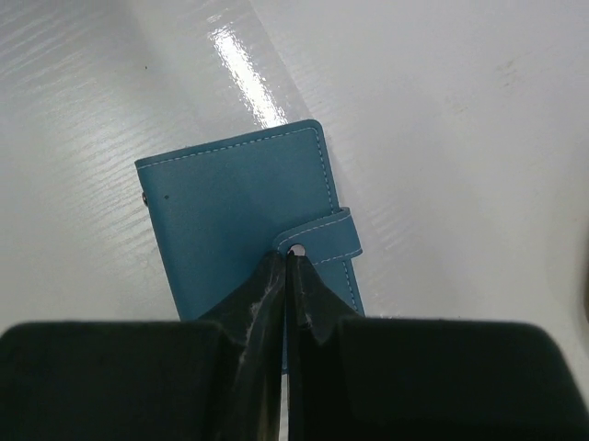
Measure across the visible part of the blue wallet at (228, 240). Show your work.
True size ≈ 7.9 cm
Opposite edges: (161, 257), (349, 212)
Size in the image = sqrt((349 - 161)^2 + (257 - 212)^2) = 193 px
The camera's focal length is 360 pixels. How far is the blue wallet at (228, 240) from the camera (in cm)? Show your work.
Distance from the camera = focal length * true size / size in the image = 360 * 7.9 / 193 = 14.7 cm
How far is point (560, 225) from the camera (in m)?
0.18
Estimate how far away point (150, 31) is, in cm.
15.9
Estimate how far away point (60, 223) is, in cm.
16.0
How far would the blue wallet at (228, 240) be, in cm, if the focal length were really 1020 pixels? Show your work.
Distance from the camera = focal length * true size / size in the image = 1020 * 7.9 / 193 = 41.8 cm
